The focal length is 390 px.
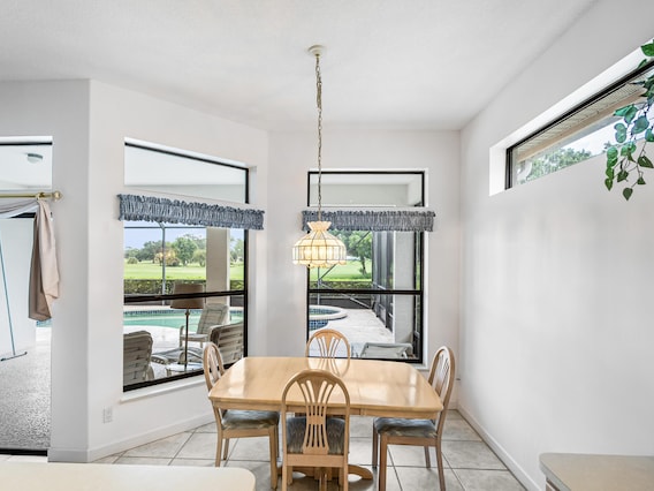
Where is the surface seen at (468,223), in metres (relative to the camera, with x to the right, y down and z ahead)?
(1.34, -0.21, 3.73)

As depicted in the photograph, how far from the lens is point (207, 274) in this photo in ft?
11.8

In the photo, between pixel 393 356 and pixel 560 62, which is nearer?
pixel 560 62

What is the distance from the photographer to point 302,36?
2.26 m

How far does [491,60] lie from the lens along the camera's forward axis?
2577mm

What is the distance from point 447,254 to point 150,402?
3.02 meters

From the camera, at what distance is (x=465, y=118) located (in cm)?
360

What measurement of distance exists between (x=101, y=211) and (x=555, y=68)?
3.19m

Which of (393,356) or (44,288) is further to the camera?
(393,356)

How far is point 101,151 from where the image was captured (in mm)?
2832

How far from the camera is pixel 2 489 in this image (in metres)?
0.96

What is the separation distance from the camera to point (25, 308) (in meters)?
2.95

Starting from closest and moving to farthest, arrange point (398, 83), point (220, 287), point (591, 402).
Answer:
point (591, 402) < point (398, 83) < point (220, 287)

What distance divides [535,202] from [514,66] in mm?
937

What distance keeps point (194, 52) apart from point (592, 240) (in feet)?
8.32

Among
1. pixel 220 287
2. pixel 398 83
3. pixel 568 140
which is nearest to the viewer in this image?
pixel 568 140

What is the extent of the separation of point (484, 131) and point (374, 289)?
5.94 ft

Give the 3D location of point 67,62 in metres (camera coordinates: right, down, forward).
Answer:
(-1.75, -1.23, 2.53)

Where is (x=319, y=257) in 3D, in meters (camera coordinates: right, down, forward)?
(-0.05, 0.08, 2.45)

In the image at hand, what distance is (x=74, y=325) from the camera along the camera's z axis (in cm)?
276

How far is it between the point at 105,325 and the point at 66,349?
30 centimetres

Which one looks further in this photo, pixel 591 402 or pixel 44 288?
pixel 44 288

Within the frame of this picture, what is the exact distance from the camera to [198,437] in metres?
3.17
